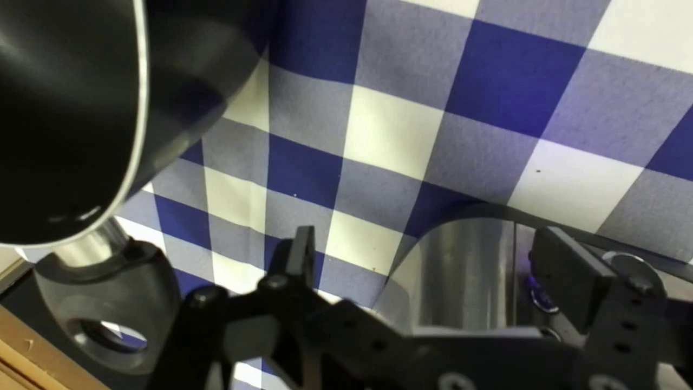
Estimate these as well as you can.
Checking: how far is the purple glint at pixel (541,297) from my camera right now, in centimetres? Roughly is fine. 15 cm
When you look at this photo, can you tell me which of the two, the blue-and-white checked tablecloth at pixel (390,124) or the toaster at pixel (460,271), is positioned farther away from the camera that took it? The blue-and-white checked tablecloth
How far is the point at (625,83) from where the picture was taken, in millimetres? 148 mm
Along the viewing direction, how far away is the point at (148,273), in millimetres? 154 mm
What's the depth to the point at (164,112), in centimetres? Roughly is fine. 10 cm
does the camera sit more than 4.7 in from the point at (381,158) Yes
